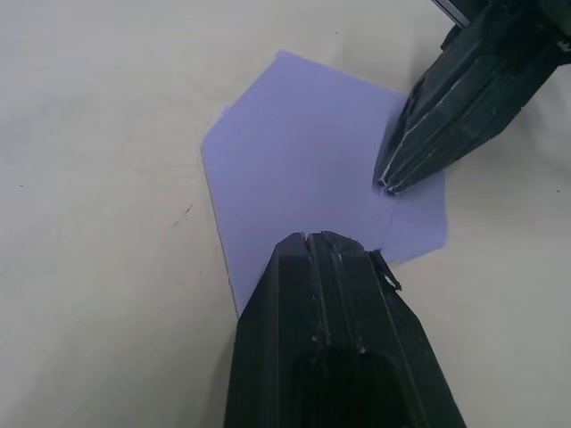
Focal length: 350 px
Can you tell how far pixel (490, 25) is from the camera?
10.0 centimeters
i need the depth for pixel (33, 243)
9.9 centimeters
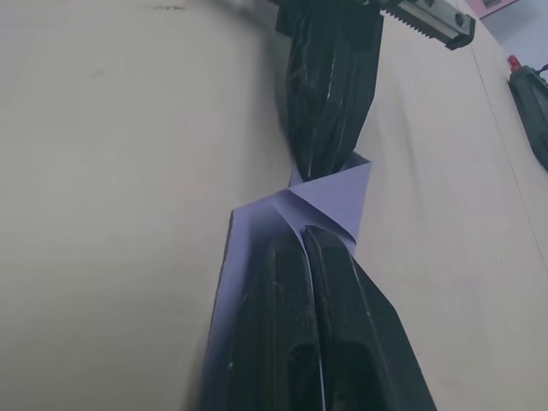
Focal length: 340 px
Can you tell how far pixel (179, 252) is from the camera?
9.1 centimeters
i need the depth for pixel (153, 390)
7.6 centimeters
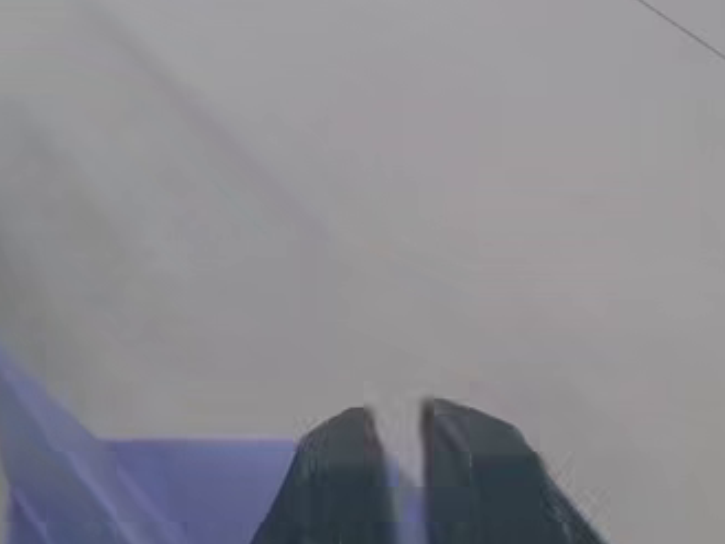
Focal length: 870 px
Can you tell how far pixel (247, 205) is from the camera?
22.9 centimeters
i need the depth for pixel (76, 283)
20.3 centimeters
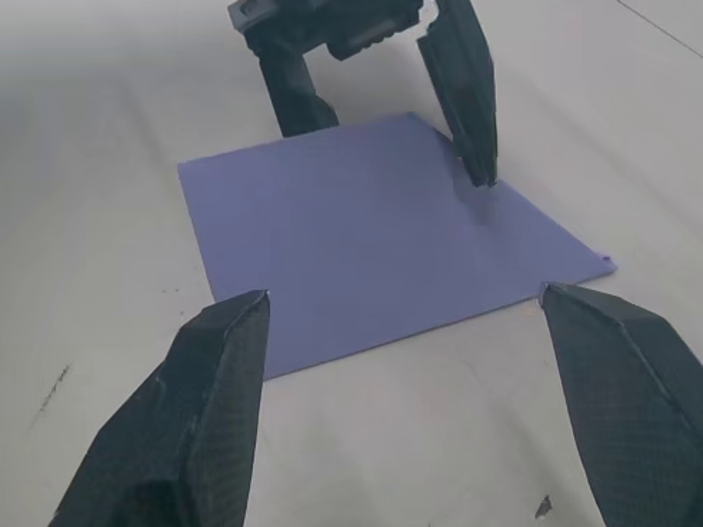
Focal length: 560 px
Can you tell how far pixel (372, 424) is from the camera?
17.6 centimeters
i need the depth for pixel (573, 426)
9.2 centimeters
